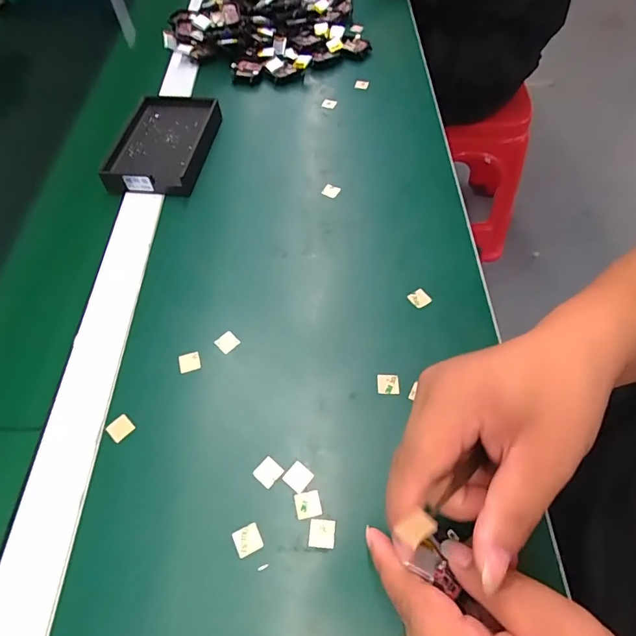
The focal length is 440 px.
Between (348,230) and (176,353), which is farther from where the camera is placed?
(348,230)

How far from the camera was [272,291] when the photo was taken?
373mm

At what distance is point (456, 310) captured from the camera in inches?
14.53

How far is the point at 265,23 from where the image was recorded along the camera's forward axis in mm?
584

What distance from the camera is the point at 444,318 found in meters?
0.36

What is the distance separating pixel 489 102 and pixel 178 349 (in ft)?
3.30

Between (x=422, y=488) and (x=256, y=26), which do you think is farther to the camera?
(x=256, y=26)

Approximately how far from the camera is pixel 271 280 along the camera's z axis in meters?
0.38

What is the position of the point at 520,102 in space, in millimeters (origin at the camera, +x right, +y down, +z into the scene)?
(472, -501, 1020)

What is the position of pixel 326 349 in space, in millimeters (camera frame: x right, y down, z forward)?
(6, 25, 344)

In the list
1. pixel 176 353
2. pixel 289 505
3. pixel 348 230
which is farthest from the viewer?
pixel 348 230

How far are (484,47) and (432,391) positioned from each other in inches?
36.37

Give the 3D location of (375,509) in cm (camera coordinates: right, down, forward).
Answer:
(3.7, 12.2, 28.0)

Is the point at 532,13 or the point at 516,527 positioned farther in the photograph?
the point at 532,13

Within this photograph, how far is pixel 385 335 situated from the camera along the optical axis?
0.35 meters

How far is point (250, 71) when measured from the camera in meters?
0.55

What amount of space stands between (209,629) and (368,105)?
0.54m

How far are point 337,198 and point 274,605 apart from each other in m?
0.34

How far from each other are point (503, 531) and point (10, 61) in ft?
4.78

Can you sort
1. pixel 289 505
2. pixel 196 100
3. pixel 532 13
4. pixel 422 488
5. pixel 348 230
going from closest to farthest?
1. pixel 422 488
2. pixel 289 505
3. pixel 348 230
4. pixel 196 100
5. pixel 532 13

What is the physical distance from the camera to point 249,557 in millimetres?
268

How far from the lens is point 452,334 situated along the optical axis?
0.36 m

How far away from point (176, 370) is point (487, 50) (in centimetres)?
92.5
